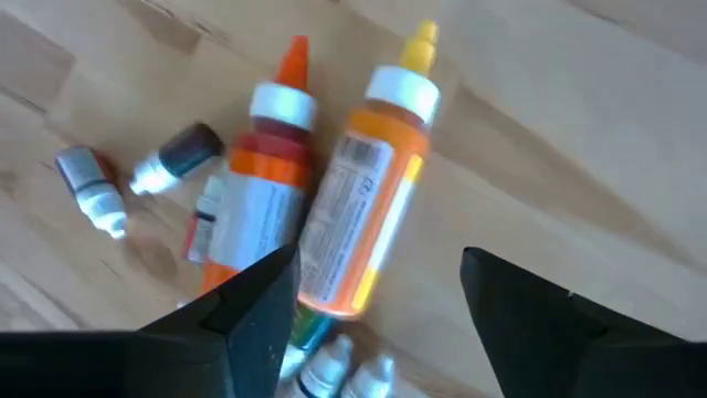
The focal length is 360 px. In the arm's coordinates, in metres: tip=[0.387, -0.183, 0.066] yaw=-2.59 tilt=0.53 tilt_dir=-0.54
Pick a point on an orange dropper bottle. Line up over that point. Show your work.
Orange dropper bottle: pixel (259, 213)
Going straight down, the gripper lands at: (409, 258)
Gap right in the image ≈ -0.054 m
Gap up in the image ≈ 0.018 m
Image right, in the arm's axes = (cos(yaw), sin(yaw)) = (cos(-2.59), sin(-2.59)) = (-0.852, -0.524)
Image up, in the arm's axes = (-sin(yaw), cos(yaw)) = (0.524, -0.852)
Move = gap right * image right + gap up * image up = -0.054 * (-0.852, -0.524) + 0.018 * (0.524, -0.852) = (0.055, 0.013) m
Goal = tip + move = (0.387, -0.183) + (0.055, 0.013) = (0.442, -0.170) m
Length of the move = sqrt(0.055^2 + 0.013^2) = 0.057 m
Lined up to begin with (within 0.02 m)? 0.057 >= 0.02, so no
